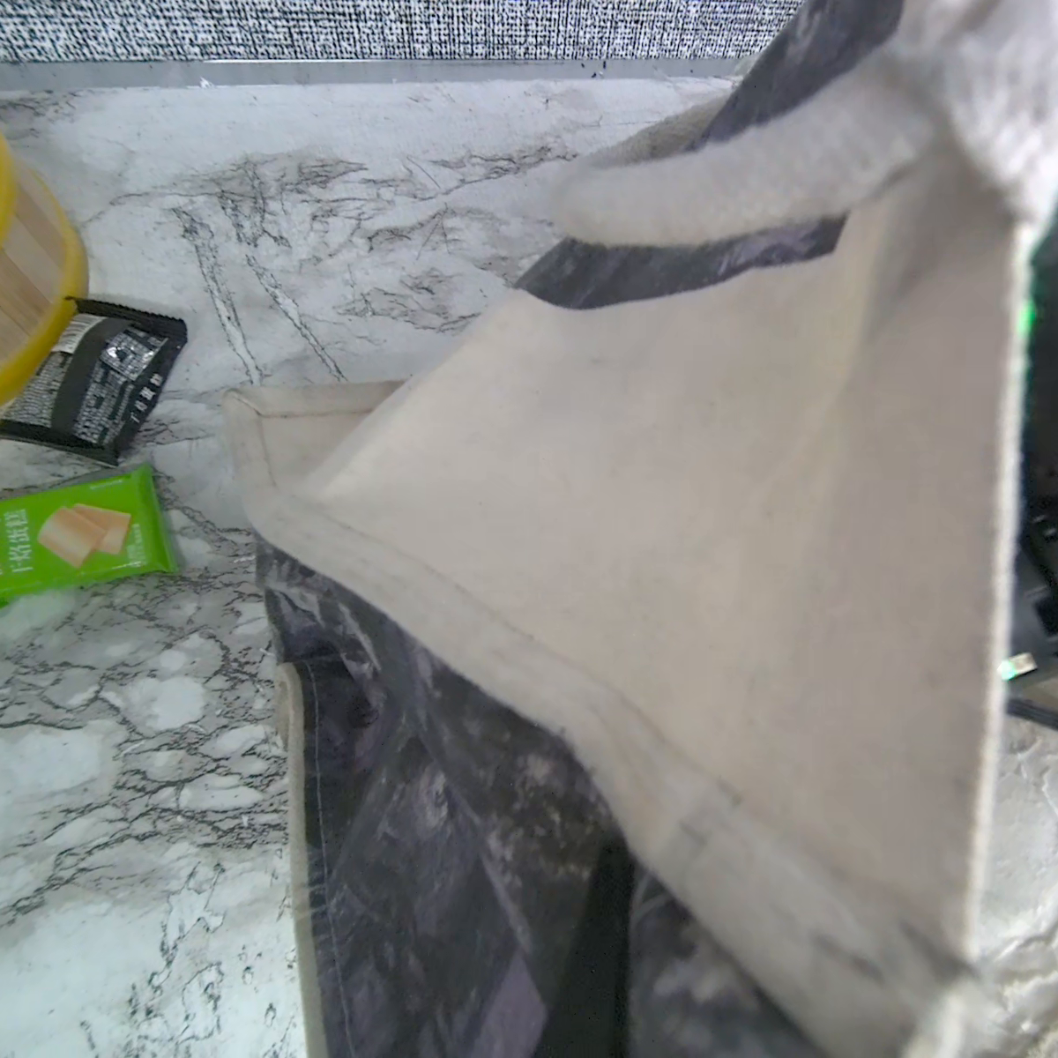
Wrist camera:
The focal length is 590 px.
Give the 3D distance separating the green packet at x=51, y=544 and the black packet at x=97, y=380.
7.1 cm

